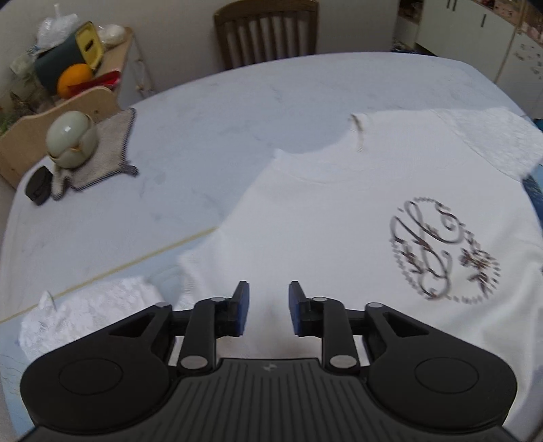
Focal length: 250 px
Between point column 261, row 294 and point column 140, row 75, how much farther out is the latter? [inches] Format: JSON
Answer:
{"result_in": 18.7}
how far away is point column 252, row 268 from the camera in this shot
[inches] Format: JSON
Answer:
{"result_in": 9.7}
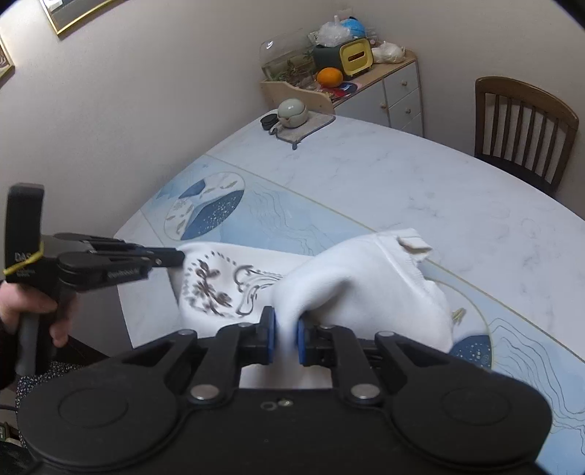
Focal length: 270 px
Between point column 362, row 451 and point column 182, row 51, how much farther out is the latter? [inches] Format: JSON
Answer:
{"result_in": 22.8}
how far away is point column 220, row 75 from the camera in this shot
[inches] Format: JSON
Answer:
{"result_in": 29.4}
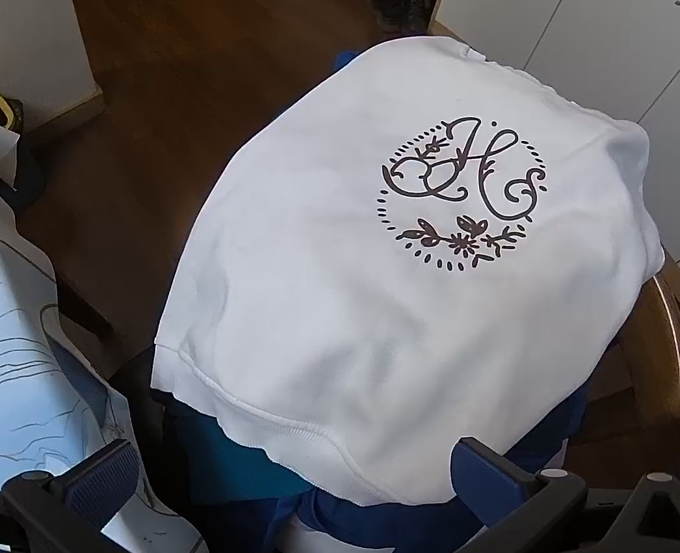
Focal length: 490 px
how far away is point column 307, row 310 from the camera in this shot
[inches] Format: JSON
Answer:
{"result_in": 12.9}
